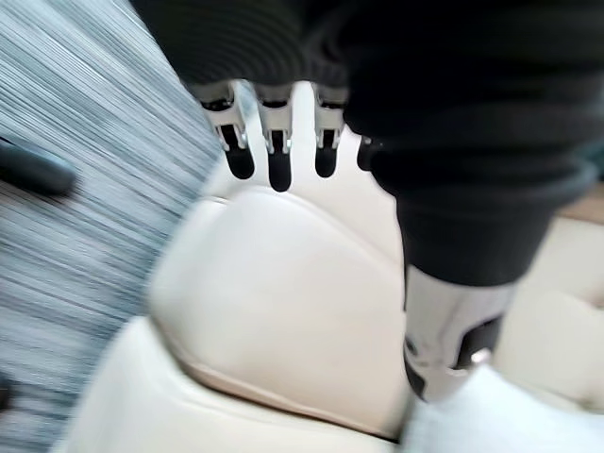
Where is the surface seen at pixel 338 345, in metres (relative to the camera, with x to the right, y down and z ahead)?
(0.031, 0.121, 0.310)

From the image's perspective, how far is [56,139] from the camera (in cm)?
45.9

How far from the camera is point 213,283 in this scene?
0.904 ft

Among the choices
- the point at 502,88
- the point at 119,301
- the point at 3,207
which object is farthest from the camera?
the point at 119,301

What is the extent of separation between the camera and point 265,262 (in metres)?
0.27

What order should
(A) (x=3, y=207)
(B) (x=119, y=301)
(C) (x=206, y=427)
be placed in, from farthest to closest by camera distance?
1. (B) (x=119, y=301)
2. (A) (x=3, y=207)
3. (C) (x=206, y=427)

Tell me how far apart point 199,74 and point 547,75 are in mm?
72

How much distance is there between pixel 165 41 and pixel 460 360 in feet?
0.35

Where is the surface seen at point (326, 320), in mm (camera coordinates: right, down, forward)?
(17, 90, 297)

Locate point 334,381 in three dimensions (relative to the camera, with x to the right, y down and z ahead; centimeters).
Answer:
(2.7, 16.1, 31.1)

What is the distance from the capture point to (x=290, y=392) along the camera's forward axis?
0.28m

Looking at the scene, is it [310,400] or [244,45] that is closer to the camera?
[244,45]

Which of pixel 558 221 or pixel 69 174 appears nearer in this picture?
pixel 69 174

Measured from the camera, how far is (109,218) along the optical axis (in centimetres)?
50.6

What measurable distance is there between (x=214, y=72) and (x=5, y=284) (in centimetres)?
57.5

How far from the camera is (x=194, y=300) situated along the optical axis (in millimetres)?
278

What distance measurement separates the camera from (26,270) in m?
0.44

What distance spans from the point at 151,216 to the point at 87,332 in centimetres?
22.5

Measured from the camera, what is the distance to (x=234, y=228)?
0.29 m

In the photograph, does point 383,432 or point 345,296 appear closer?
point 345,296

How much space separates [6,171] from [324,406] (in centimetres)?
55.1

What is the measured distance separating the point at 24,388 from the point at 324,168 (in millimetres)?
596

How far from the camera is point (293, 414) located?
0.944 ft
